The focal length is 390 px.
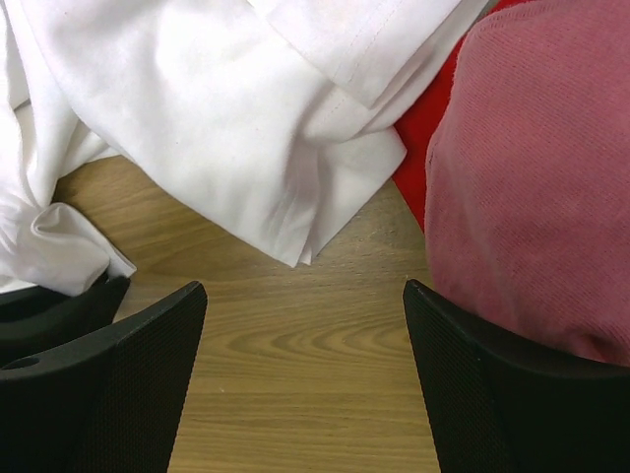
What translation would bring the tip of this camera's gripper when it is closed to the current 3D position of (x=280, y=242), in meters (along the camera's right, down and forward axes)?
(-0.013, -0.017, 0.052)

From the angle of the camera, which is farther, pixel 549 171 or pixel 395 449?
pixel 395 449

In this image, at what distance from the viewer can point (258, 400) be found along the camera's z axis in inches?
11.40

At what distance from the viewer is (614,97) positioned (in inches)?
2.88

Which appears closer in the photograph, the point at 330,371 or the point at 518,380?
the point at 518,380

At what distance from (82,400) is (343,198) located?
15.6 cm

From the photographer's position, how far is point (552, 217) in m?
0.080

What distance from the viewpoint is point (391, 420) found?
262mm

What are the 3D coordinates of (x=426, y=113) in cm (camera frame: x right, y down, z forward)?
(4.9, -5.6, 17.4)

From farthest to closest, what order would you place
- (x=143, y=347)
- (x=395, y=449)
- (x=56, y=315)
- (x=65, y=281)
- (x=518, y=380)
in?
(x=395, y=449)
(x=65, y=281)
(x=56, y=315)
(x=143, y=347)
(x=518, y=380)

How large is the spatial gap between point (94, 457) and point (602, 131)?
4.72 inches

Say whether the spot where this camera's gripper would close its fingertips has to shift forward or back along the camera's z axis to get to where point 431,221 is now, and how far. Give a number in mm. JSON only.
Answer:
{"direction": "back", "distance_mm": 24}

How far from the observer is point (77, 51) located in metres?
0.158

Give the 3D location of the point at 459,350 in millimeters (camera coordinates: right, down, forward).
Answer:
(34, 27, 92)

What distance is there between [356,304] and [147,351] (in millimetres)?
150

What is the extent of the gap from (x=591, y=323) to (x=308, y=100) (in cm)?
12.7

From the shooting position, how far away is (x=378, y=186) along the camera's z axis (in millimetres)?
192

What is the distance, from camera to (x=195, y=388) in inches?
11.96

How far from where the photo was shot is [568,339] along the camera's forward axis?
0.274 feet

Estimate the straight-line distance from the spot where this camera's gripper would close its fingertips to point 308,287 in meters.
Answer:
0.089

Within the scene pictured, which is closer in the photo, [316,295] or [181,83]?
[181,83]

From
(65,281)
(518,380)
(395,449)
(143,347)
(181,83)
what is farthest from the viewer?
(395,449)

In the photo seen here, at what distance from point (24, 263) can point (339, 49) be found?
0.748ft

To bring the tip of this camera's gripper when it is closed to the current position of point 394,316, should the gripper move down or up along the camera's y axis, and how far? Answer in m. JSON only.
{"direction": "down", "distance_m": 0.027}

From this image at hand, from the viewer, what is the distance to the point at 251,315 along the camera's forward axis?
0.849 feet

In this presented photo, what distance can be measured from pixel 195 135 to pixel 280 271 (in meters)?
0.096

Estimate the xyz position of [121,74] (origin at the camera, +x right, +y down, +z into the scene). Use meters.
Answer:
(-0.086, -0.072, 0.167)
